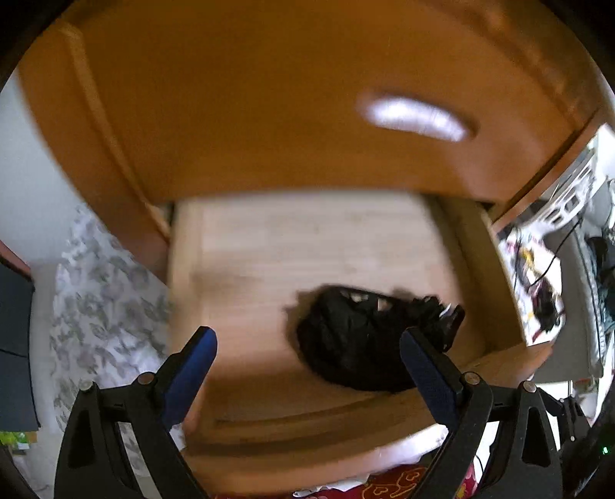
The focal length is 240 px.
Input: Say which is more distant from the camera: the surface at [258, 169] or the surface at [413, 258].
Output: surface at [413, 258]
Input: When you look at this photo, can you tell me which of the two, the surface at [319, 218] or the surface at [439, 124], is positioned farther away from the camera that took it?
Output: surface at [319, 218]
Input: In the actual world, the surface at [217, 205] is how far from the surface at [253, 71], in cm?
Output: 20.0
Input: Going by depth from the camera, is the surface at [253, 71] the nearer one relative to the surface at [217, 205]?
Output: yes
